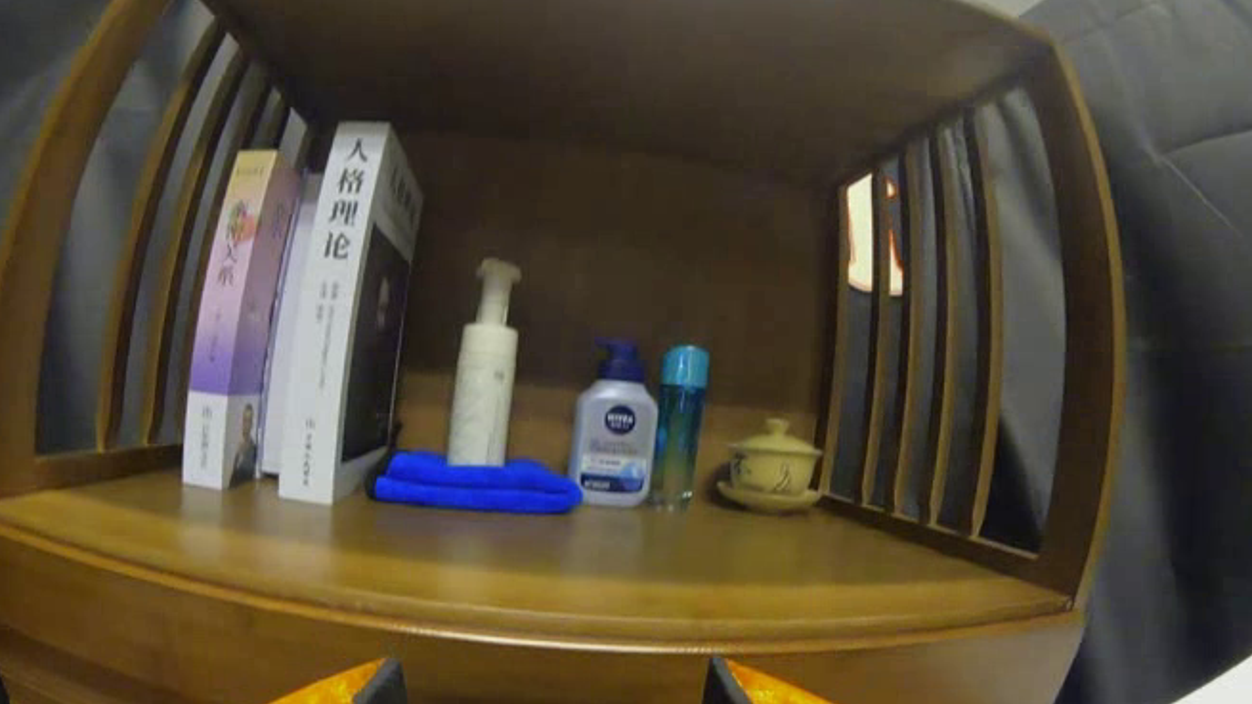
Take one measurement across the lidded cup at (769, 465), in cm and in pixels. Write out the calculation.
Physical span: about 7.7 cm
Edges: (723, 465), (817, 465)
Span in pixels = 817 - 723 = 94 px
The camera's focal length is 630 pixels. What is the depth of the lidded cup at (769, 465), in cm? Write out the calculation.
Depth = focal length * physical span / span in pixels = 630 * 7.7 / 94 = 51.6 cm
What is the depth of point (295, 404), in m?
0.346
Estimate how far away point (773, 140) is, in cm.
48.6
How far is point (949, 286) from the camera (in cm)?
37.6
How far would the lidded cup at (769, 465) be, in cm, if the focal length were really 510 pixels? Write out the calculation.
Depth = focal length * physical span / span in pixels = 510 * 7.7 / 94 = 41.8 cm
